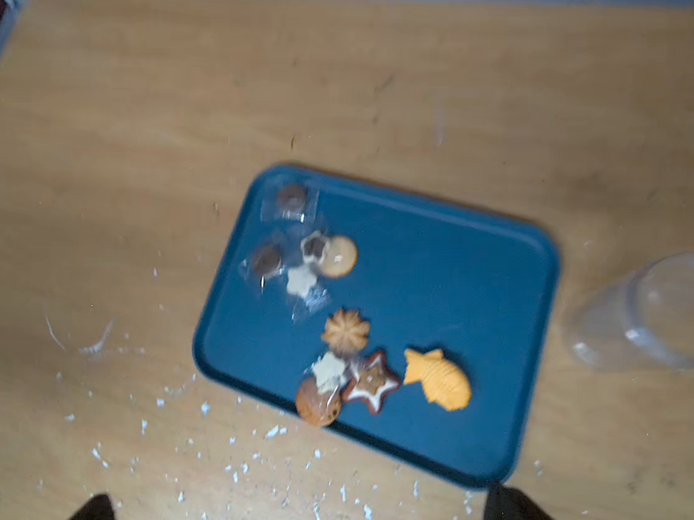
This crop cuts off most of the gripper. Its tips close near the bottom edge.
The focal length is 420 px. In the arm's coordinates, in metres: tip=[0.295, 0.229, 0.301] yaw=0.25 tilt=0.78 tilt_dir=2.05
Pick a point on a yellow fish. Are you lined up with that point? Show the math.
Yellow fish: pixel (444, 382)
Where the gripper would land if lowered vertically: (371, 438)
Error right in the image ≈ 0.064 m
Error up in the image ≈ 0.044 m
Image right, in the arm's axes = (cos(yaw), sin(yaw)) = (cos(0.25), sin(0.25)) = (0.969, 0.247)
Image up, in the arm's axes = (-sin(yaw), cos(yaw)) = (-0.247, 0.969)
Move = error right * image right + error up * image up = 0.064 * (0.969, 0.247) + 0.044 * (-0.247, 0.969) = (0.051, 0.058) m
Target = tip + move = (0.295, 0.229) + (0.051, 0.058) = (0.346, 0.287) m
Length of the move = sqrt(0.051^2 + 0.058^2) = 0.077 m
Lined up (within 0.02 m)? 0.077 >= 0.02, so no
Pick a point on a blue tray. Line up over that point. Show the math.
Blue tray: pixel (453, 282)
Where the gripper would land if lowered vertically: (371, 438)
Error right in the image ≈ 0.079 m
Error up in the image ≈ 0.128 m
Image right, in the arm's axes = (cos(yaw), sin(yaw)) = (cos(0.25), sin(0.25)) = (0.969, 0.247)
Image up, in the arm's axes = (-sin(yaw), cos(yaw)) = (-0.247, 0.969)
Move = error right * image right + error up * image up = 0.079 * (0.969, 0.247) + 0.128 * (-0.247, 0.969) = (0.045, 0.144) m
Target = tip + move = (0.295, 0.229) + (0.045, 0.144) = (0.340, 0.373) m
Length of the move = sqrt(0.045^2 + 0.144^2) = 0.151 m
Lined up before the move (within 0.02 m)? 0.151 >= 0.02, so no
